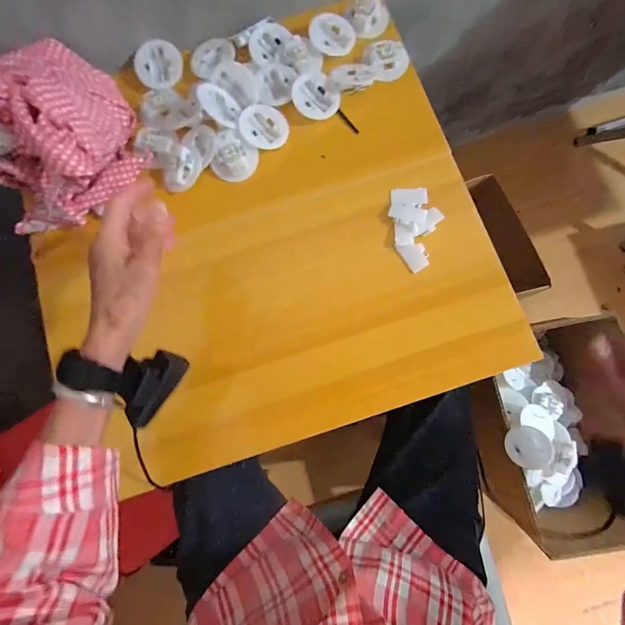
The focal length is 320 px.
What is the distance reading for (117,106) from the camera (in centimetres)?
42.5

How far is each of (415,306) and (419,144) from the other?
0.743 feet

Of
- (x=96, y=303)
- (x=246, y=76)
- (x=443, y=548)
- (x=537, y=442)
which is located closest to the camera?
(x=96, y=303)

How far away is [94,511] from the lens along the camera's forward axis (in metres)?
0.25

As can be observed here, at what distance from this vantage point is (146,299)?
10.90 inches

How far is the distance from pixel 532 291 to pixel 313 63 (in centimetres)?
59.5

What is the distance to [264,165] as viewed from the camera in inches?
17.39

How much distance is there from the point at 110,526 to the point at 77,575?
3.5 cm

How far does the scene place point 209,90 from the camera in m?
0.43

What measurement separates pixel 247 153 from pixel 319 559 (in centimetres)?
50.5

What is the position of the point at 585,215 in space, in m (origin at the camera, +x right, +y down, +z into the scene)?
(0.776, -0.275, 0.900)

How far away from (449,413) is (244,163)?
435mm

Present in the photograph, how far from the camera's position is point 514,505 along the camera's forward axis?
0.56 meters

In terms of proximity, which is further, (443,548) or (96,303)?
(443,548)

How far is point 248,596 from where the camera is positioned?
0.34m

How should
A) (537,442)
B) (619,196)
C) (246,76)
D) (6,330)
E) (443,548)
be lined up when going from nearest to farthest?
(443,548) → (246,76) → (537,442) → (6,330) → (619,196)

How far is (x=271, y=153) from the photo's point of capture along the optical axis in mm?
442

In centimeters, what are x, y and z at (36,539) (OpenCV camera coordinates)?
(-19.3, 15.8, 22.1)

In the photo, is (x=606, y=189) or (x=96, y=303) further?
(x=606, y=189)

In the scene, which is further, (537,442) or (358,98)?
(537,442)

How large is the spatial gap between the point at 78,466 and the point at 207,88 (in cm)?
45.8

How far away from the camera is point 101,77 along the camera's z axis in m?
0.43

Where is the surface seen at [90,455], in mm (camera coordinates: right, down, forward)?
(-179, 115, 255)
